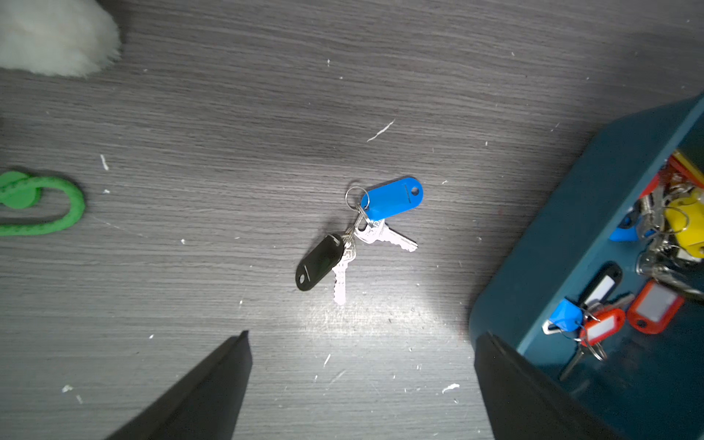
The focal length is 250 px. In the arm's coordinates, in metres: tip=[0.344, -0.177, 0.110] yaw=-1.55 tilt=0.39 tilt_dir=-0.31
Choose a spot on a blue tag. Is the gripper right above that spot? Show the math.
Blue tag: pixel (394, 197)
Where the gripper would land: (341, 268)
Offset right in the picture ≈ 0.040 m
Offset up in the picture ≈ 0.051 m
Picture right, in the arm's axes = (cos(yaw), sin(yaw)) = (cos(-1.55), sin(-1.55)) = (0.021, -1.000)
Picture up, in the arm's axes = (-sin(yaw), cos(yaw)) = (1.000, 0.021)
Move = offset right * picture right + offset up * picture up = 0.040 * (0.021, -1.000) + 0.051 * (1.000, 0.021) = (0.052, -0.039) m
New position = tip + move = (0.344, -0.177) + (0.052, -0.039) = (0.396, -0.216) m
Length of the move = sqrt(0.052^2 + (-0.039)^2) = 0.065 m
Lined up (within 0.02 m)? 0.065 >= 0.02, so no
